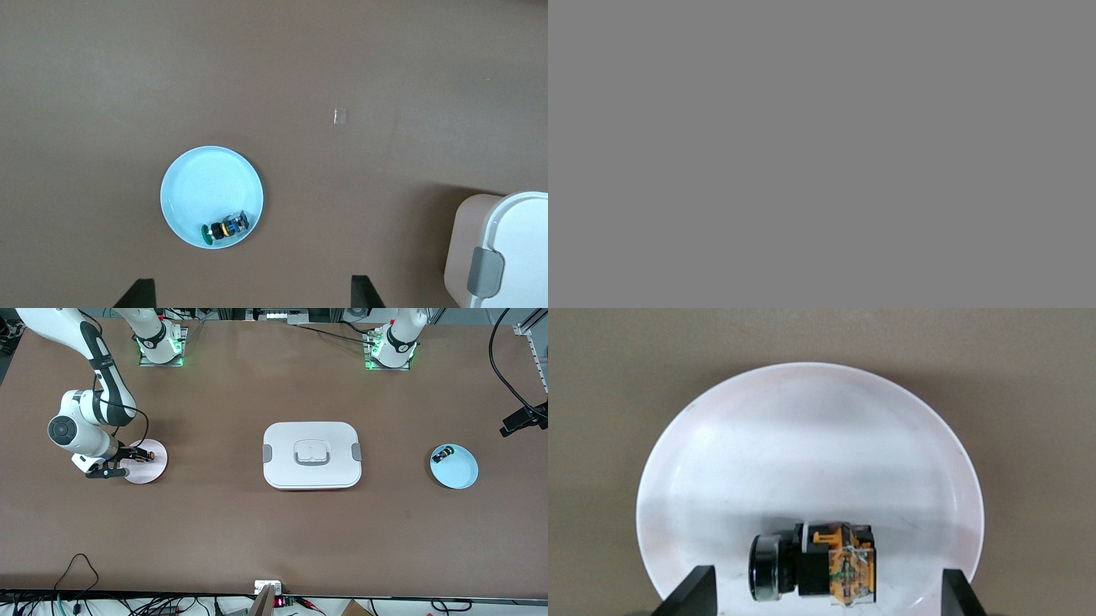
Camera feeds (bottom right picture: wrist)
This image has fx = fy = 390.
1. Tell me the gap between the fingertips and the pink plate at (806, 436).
around 7.8 centimeters
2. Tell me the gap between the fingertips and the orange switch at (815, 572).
around 3.9 centimeters
